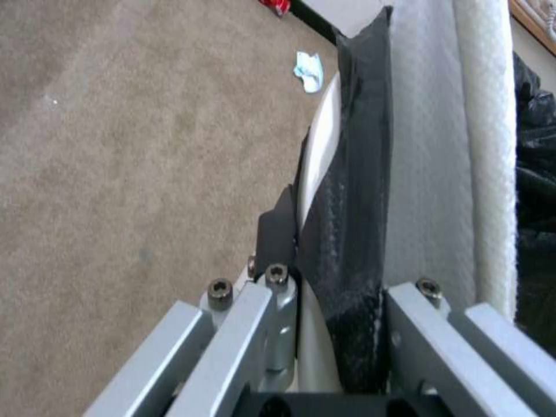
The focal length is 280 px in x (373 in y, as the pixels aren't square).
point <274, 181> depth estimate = 69.9 cm
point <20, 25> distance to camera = 56.1 cm
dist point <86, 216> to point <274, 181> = 39.3 cm
